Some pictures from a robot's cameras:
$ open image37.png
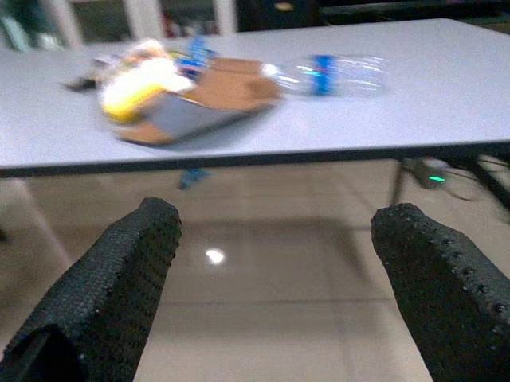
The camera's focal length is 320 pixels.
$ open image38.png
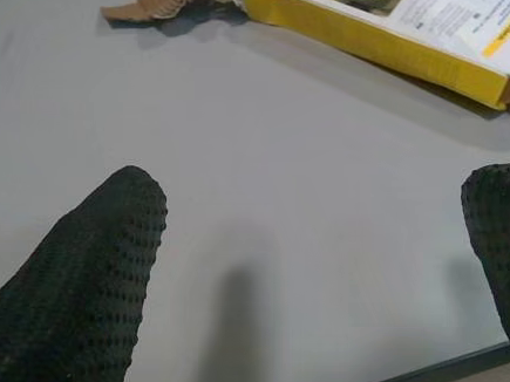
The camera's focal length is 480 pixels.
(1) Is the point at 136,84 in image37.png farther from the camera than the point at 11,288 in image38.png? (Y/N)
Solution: Y.
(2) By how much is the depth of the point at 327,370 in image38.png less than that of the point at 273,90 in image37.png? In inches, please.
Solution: 11 in.
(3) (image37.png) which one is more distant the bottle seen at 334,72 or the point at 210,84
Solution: The point at 210,84.
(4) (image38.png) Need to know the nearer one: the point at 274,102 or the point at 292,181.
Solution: The point at 292,181.
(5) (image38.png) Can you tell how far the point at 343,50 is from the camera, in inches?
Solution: 10 in.
